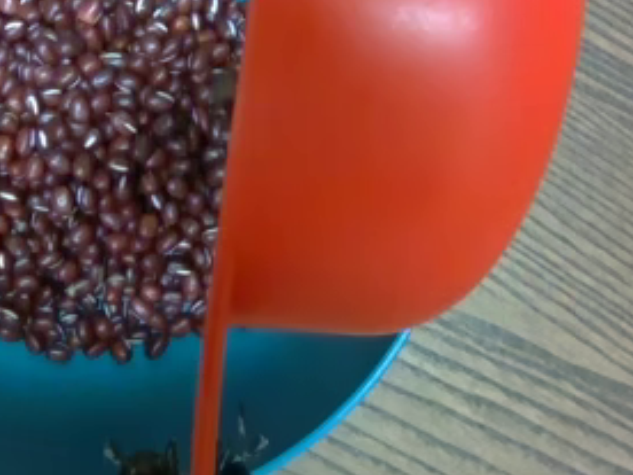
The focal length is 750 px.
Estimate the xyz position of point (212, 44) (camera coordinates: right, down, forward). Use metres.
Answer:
(-0.029, -0.053, 0.202)

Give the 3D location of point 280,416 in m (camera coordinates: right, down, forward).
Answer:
(-0.009, 0.041, 0.172)

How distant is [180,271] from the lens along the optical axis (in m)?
0.204

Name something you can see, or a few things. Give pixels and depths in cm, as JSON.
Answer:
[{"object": "orange scoop", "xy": [393, 63], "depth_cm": 9.1}, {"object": "beans", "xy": [60, 143], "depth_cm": 19.1}]

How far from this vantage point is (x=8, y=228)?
0.195 metres

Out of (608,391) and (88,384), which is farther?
(608,391)

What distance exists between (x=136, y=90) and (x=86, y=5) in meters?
0.028

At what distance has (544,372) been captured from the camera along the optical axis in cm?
28.1

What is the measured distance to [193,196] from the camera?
0.200 meters

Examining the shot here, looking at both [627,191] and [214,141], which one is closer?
[214,141]

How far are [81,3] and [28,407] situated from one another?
111mm

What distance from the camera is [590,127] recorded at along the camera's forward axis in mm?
285

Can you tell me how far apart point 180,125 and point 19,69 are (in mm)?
47

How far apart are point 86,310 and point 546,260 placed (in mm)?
166

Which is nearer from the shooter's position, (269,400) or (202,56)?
(269,400)

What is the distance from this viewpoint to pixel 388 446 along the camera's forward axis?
0.887 ft

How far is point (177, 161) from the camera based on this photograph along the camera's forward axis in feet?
0.648

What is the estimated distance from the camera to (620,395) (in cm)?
28.7
